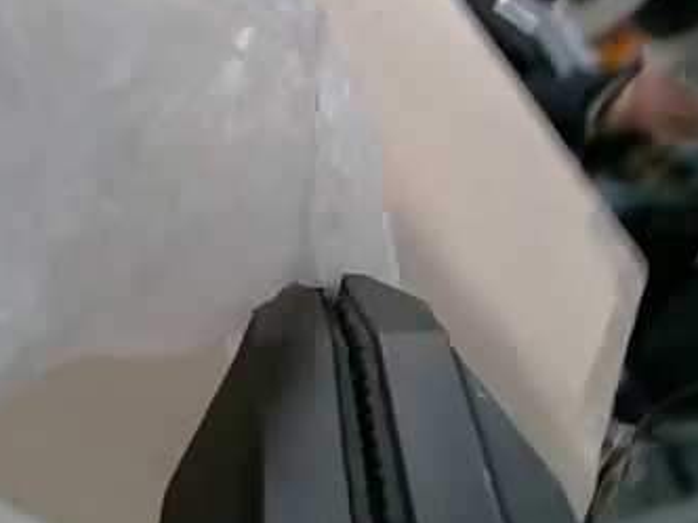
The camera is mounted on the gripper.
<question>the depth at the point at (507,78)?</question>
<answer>The point at (507,78) sits about 0.572 m away.</answer>
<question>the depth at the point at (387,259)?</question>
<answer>The point at (387,259) sits about 0.106 m away.</answer>
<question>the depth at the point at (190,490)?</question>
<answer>The point at (190,490) sits about 0.066 m away.</answer>
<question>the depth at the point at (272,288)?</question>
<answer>The point at (272,288) sits about 0.096 m away.</answer>
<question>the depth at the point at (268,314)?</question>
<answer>The point at (268,314) sits about 0.087 m away.</answer>
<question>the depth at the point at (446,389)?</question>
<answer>The point at (446,389) sits about 0.073 m away.</answer>
